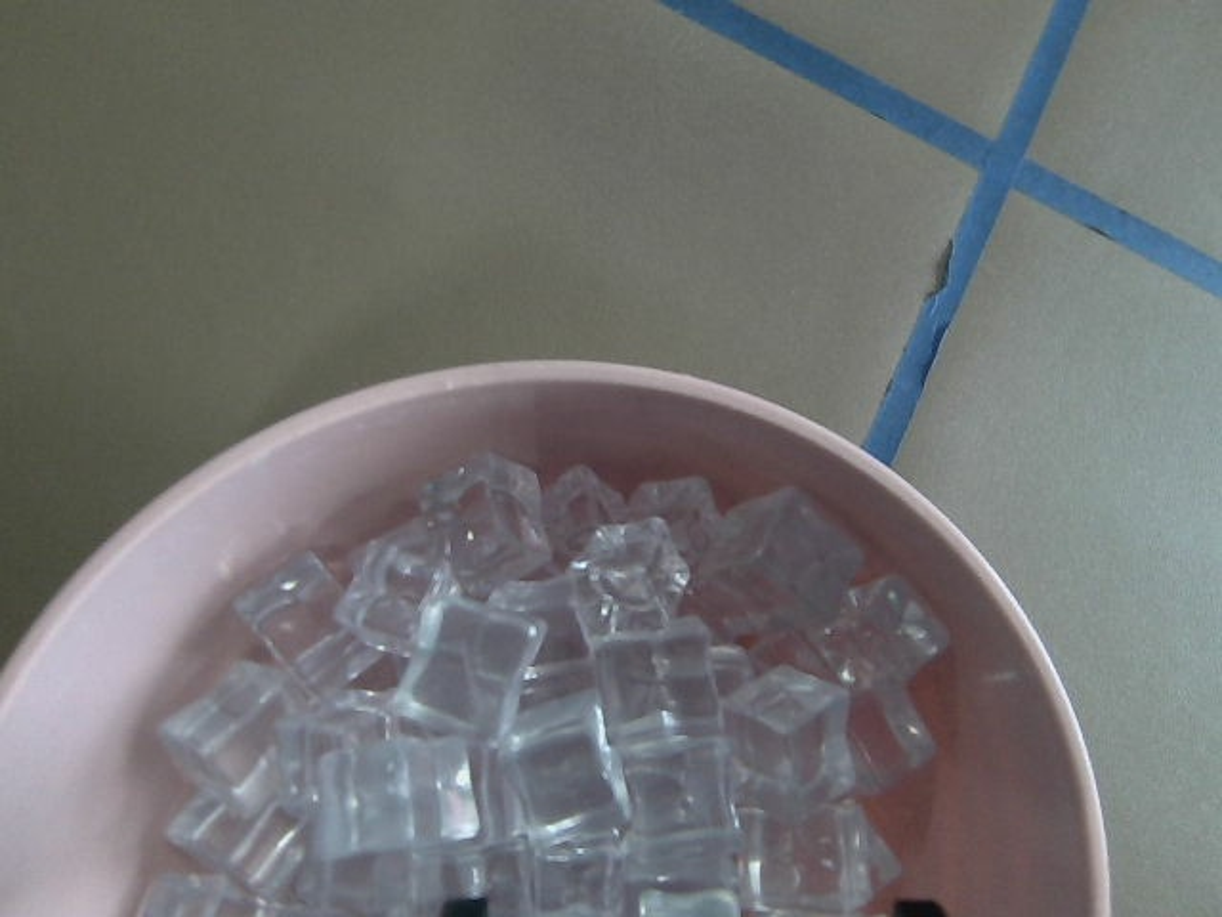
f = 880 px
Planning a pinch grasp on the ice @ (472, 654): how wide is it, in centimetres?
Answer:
2.3
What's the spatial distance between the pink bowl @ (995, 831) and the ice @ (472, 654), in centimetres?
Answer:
11.5
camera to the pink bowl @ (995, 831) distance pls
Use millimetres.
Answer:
185
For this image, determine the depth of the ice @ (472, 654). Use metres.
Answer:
0.177
